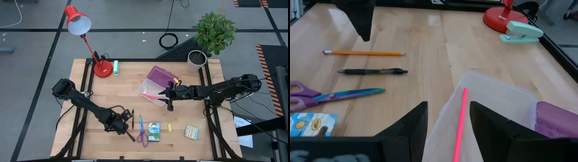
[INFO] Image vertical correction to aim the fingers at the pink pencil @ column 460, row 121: down
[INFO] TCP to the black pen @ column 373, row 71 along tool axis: 20 cm
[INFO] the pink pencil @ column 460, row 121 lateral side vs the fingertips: right
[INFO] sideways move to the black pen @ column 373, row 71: 14 cm to the left
